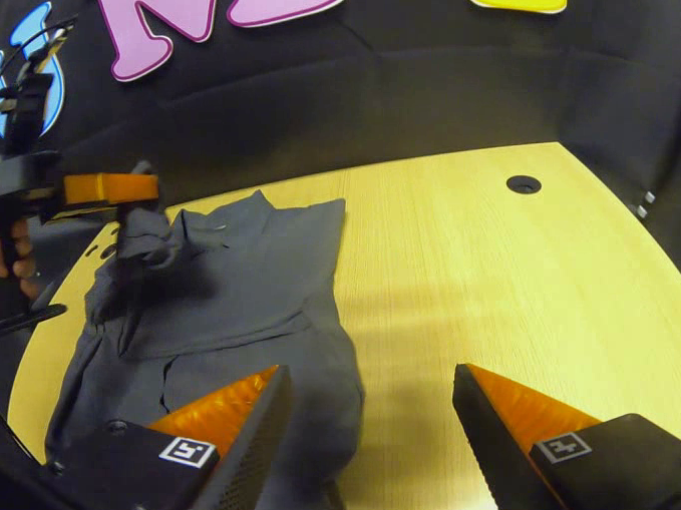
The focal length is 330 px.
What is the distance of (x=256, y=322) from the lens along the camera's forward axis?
34.8 centimetres

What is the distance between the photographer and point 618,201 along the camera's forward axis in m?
0.33

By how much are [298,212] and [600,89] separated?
23.51 inches

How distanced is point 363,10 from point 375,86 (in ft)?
0.45

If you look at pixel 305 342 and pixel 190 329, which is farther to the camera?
pixel 190 329

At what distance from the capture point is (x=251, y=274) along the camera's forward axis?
0.42m

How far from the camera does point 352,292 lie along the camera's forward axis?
36.2 cm

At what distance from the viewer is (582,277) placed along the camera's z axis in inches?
10.89

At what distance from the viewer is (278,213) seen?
511mm

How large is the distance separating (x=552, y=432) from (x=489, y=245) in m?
0.31

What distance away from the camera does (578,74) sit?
13.54 inches

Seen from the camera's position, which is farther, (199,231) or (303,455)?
(199,231)

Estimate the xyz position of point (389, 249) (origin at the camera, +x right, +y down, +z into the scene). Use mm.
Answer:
(61, -7, 396)

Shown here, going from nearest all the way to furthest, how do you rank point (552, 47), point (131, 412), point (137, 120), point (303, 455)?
point (303, 455) < point (131, 412) < point (552, 47) < point (137, 120)

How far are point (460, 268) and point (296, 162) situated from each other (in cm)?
37.2

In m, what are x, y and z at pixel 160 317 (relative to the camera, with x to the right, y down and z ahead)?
(-0.256, 0.103, 0.399)

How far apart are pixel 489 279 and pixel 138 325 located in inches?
18.72

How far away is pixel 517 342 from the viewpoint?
10.06 inches

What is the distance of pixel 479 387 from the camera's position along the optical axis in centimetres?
11.5

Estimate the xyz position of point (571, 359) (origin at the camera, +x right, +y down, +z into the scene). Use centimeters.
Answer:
(20.4, 11.2, 22.1)

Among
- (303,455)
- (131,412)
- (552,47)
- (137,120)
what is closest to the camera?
(303,455)

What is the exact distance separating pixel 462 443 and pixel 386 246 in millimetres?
274

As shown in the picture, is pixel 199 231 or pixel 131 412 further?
pixel 199 231
